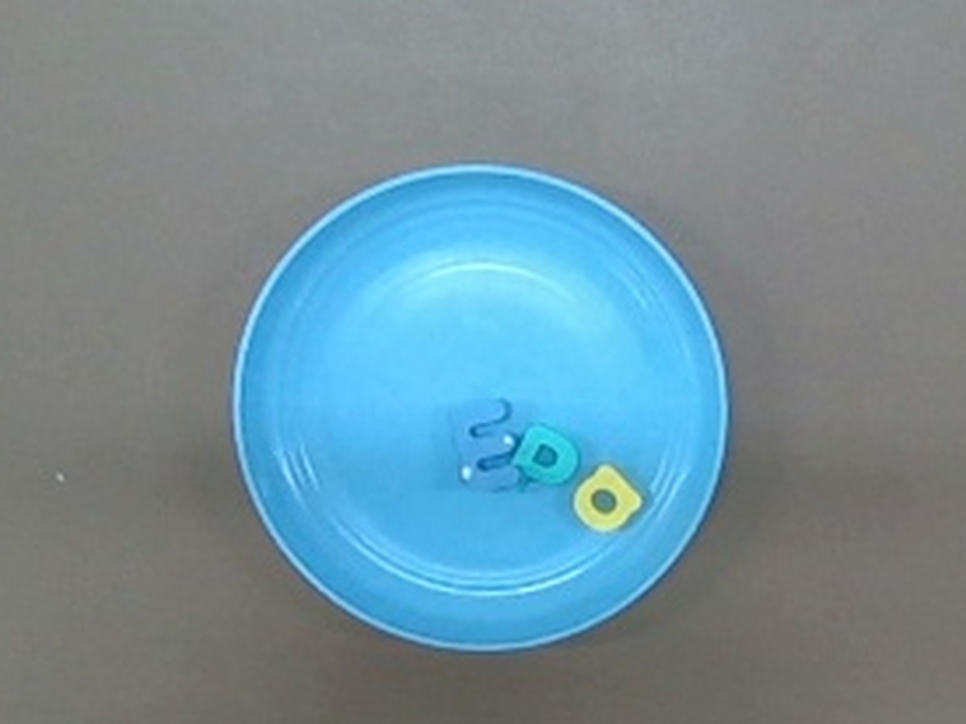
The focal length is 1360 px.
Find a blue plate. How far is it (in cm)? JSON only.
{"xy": [456, 288], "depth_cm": 54.9}
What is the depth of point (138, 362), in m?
0.56
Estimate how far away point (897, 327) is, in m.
0.56
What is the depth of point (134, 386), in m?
0.56
